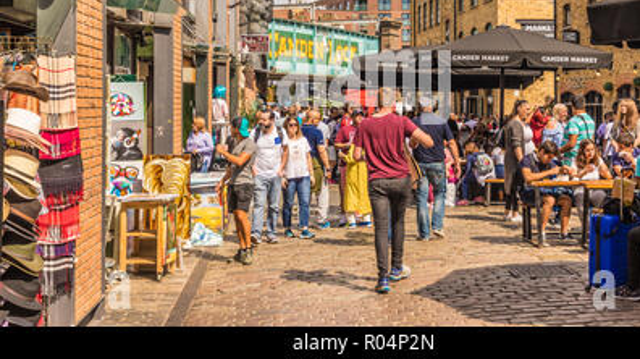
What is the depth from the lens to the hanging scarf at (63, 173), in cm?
481.2
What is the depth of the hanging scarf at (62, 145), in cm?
485.0
